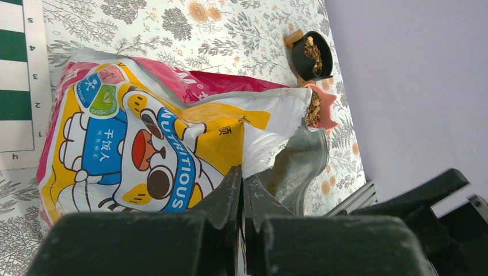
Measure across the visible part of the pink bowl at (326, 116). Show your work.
Real size ≈ 11.3 cm
Edges: (317, 86), (331, 128)
Size in pixels = √((331 - 317)² + (128 - 86)²) = 44 px
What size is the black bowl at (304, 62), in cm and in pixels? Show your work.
Real size ≈ 12.4 cm
Edges: (308, 32), (315, 79)
Size in pixels = √((315 - 308)² + (79 - 32)²) = 48 px
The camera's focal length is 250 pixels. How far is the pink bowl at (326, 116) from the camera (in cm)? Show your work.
Distance from the camera = focal length · real size / size in pixels = 250 · 11.3 / 44 = 64.2 cm
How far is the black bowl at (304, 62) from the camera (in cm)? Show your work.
Distance from the camera = focal length · real size / size in pixels = 250 · 12.4 / 48 = 64.6 cm
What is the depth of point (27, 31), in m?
0.313
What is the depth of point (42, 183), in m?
0.208
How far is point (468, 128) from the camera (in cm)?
64.1
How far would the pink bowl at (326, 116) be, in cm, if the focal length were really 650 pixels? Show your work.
Distance from the camera = focal length · real size / size in pixels = 650 · 11.3 / 44 = 166.9 cm
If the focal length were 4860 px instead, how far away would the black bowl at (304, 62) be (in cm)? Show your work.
Distance from the camera = focal length · real size / size in pixels = 4860 · 12.4 / 48 = 1255.5 cm
